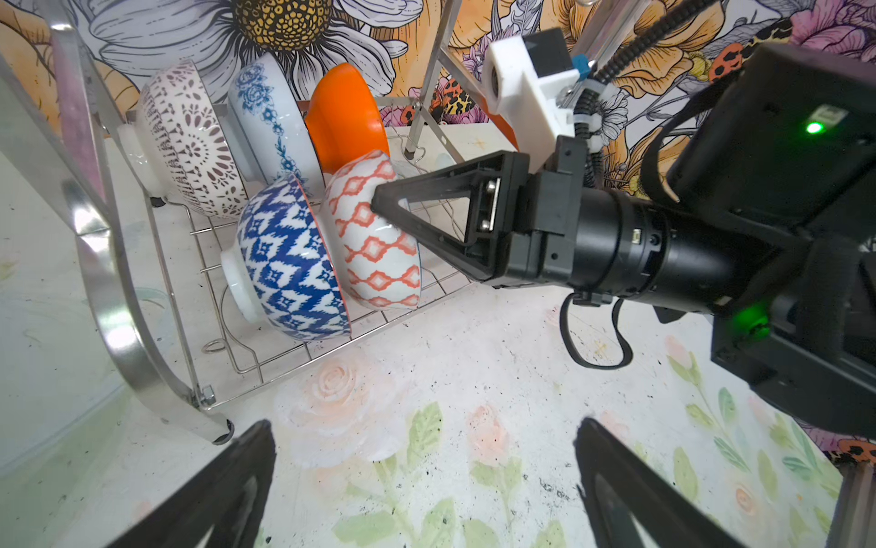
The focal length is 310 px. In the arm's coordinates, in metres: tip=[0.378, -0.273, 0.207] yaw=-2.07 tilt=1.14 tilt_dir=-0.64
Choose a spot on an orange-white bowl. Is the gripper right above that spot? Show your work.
Orange-white bowl: at (374, 246)
Where the gripper would land: (349, 486)
Gap right in the image ≈ -0.018 m, ignoring height (the point only appears right of the landing spot because of the viewpoint)
Gap up in the image ≈ 0.105 m
Image right, in the arm's axes = (cos(yaw), sin(yaw)) = (cos(-2.07), sin(-2.07)) = (-0.479, -0.878)
Image up, in the arm's axes = (-sin(yaw), cos(yaw)) = (0.878, -0.479)
Move = gap right * image right + gap up * image up = -0.018 * (-0.479, -0.878) + 0.105 * (0.878, -0.479) = (0.101, -0.034) m
Target = tip + move = (0.378, -0.273) + (0.101, -0.034) = (0.479, -0.307) m
Distance to move = sqrt(0.101^2 + (-0.034)^2) = 0.107 m
Lined up (within 0.02 m)? 0.107 >= 0.02, so no
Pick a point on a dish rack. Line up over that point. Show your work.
Dish rack: at (118, 332)
Where the gripper would land: (349, 486)
Gap right in the image ≈ -0.116 m
Gap up in the image ≈ 0.040 m
Image right, in the arm's axes = (cos(yaw), sin(yaw)) = (cos(-2.07), sin(-2.07)) = (-0.479, -0.878)
Image up, in the arm's axes = (-sin(yaw), cos(yaw)) = (0.878, -0.479)
Move = gap right * image right + gap up * image up = -0.116 * (-0.479, -0.878) + 0.040 * (0.878, -0.479) = (0.091, 0.083) m
Target = tip + move = (0.378, -0.273) + (0.091, 0.083) = (0.469, -0.190) m
Distance to move = sqrt(0.091^2 + 0.083^2) = 0.123 m
Lined up before moving (within 0.02 m)? 0.123 >= 0.02, so no
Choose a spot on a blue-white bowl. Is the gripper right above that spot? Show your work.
Blue-white bowl: at (288, 266)
Where the gripper would land: (349, 486)
Gap right in the image ≈ -0.061 m
Gap up in the image ≈ 0.085 m
Image right, in the arm's axes = (cos(yaw), sin(yaw)) = (cos(-2.07), sin(-2.07)) = (-0.479, -0.878)
Image up, in the arm's axes = (-sin(yaw), cos(yaw)) = (0.878, -0.479)
Move = gap right * image right + gap up * image up = -0.061 * (-0.479, -0.878) + 0.085 * (0.878, -0.479) = (0.104, 0.013) m
Target = tip + move = (0.378, -0.273) + (0.104, 0.013) = (0.482, -0.260) m
Distance to move = sqrt(0.104^2 + 0.013^2) = 0.105 m
Lined up (within 0.02 m)? 0.105 >= 0.02, so no
